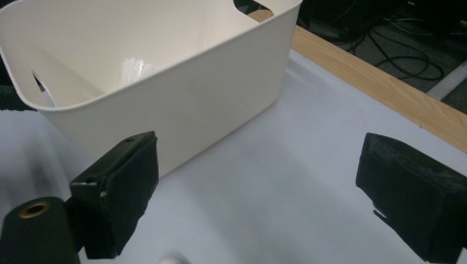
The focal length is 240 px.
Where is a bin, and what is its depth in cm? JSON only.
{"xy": [166, 105], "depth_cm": 19.4}
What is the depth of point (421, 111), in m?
0.359
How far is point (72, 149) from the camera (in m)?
0.305
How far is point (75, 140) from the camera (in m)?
0.175
